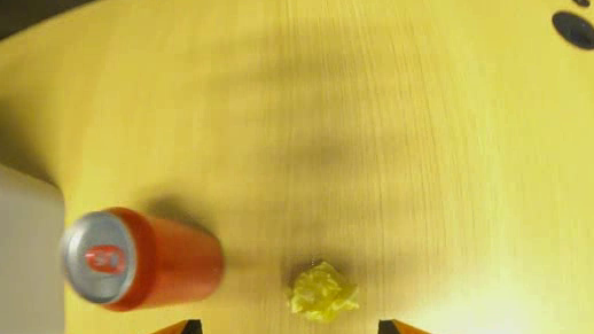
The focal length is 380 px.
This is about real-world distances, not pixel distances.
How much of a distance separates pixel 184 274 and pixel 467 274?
0.185m

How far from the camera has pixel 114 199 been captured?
0.293m

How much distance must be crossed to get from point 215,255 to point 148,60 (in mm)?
233

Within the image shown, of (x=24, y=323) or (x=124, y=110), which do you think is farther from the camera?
(x=124, y=110)

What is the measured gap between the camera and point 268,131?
11.31 inches

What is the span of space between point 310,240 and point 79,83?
1.037ft

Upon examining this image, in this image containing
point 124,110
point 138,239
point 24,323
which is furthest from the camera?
point 124,110

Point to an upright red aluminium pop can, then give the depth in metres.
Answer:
(146,261), 0.169 metres

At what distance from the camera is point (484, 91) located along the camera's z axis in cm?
26.8

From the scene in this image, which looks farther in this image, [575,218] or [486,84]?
[486,84]

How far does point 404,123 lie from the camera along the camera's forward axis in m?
0.272

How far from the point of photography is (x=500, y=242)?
0.226 m

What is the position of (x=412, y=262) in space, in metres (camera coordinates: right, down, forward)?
(0.080, 0.073, 0.237)

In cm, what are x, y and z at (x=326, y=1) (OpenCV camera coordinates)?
(3.0, -17.6, 31.6)

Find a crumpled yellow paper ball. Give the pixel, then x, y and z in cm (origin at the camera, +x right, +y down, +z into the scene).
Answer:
[322, 290], at (1.7, 8.6, 21.6)

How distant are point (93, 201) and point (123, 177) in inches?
1.57

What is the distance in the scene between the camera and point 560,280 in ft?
0.675

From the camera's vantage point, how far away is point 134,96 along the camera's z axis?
0.326 m

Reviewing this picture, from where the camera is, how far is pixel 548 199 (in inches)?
9.04
